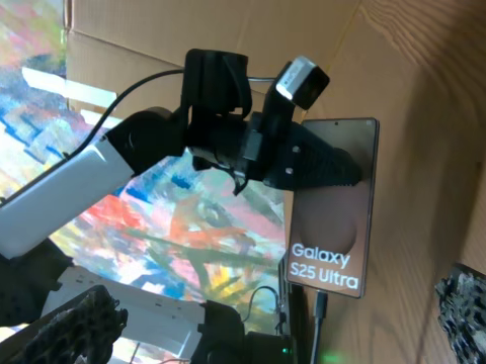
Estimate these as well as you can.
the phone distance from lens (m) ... 0.302
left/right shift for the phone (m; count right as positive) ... +0.061
